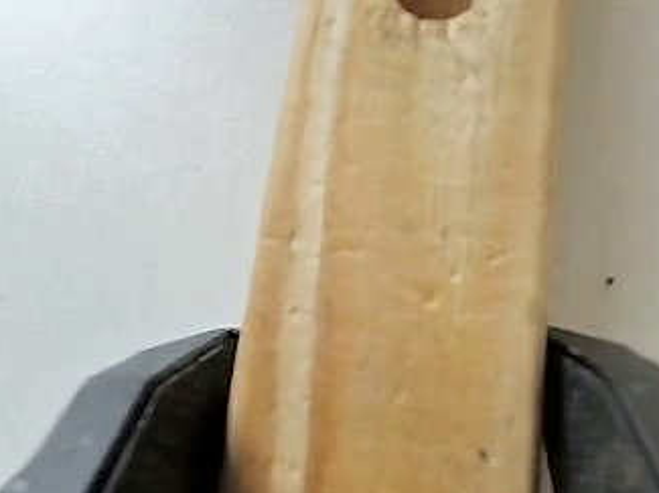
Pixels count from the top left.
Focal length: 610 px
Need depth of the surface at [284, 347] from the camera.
7.9 centimetres.

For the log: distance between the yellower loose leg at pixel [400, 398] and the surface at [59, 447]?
approx 3.7 centimetres

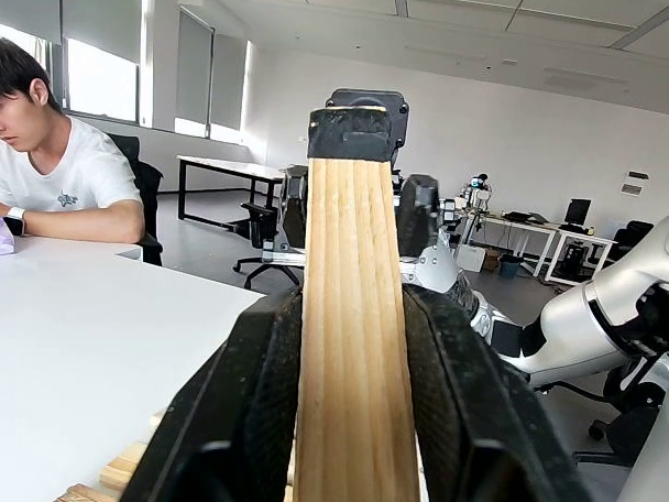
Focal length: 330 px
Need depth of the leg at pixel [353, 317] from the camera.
8.7 centimetres.

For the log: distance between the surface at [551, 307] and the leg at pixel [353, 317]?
approx 31.8 centimetres

